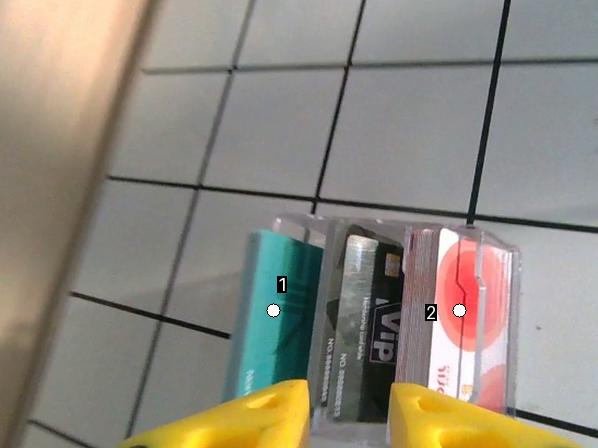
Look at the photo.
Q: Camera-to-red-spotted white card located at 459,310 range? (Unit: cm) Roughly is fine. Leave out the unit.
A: 20
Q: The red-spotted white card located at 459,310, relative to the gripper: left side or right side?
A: right
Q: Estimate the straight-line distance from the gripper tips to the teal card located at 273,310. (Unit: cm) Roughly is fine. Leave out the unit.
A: 11
